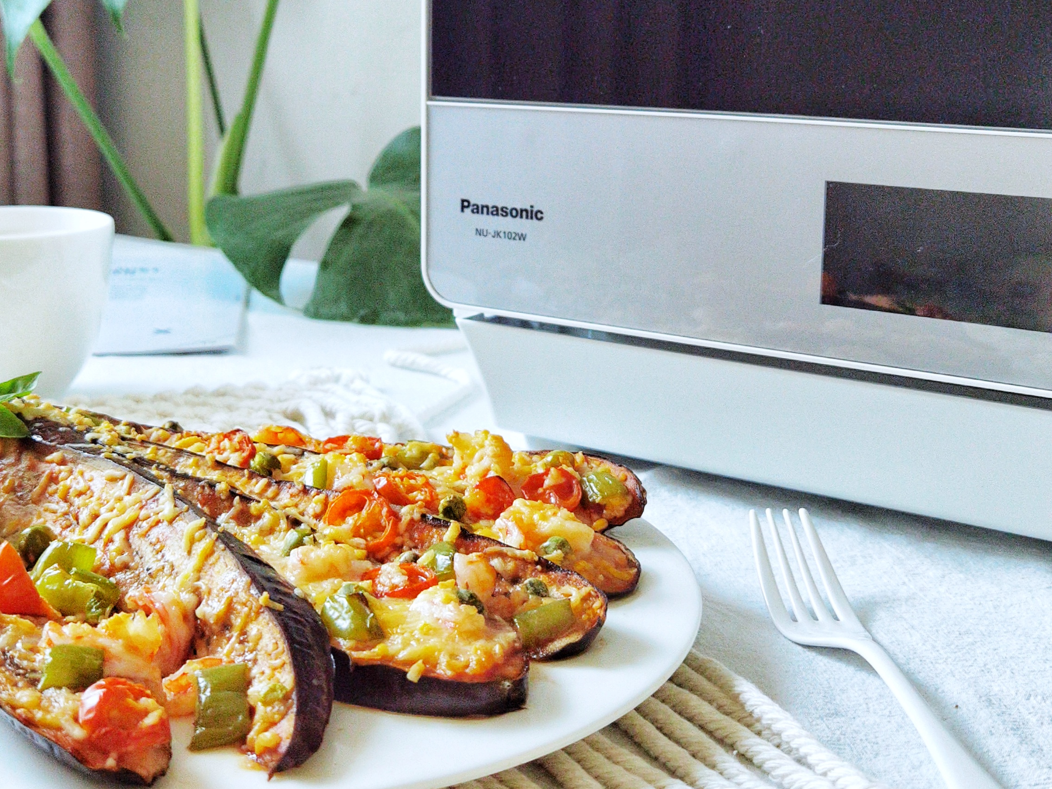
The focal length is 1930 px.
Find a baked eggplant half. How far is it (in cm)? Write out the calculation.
Location: (439, 487)
Opposite edges: (49, 406), (636, 515)
Size in pixels = √((636 − 49)² + (515 − 406)²) = 597 px
Real size ≈ 18.2 cm
Distance from the camera = focal length × real size / size in pixels = 1930 × 18.2 / 597 = 58.8 cm
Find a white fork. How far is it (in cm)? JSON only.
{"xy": [946, 751], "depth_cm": 48.7}
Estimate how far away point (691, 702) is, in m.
0.51
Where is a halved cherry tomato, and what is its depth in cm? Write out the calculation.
Location: (123, 716)
Opposite edges: (80, 699), (171, 736)
Size in pixels = √((171 − 80)² + (736 − 699)²) = 98 px
Real size ≈ 2.3 cm
Distance from the camera = focal length × real size / size in pixels = 1930 × 2.3 / 98 = 45.3 cm
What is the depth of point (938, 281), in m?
0.57
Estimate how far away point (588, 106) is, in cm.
61.5
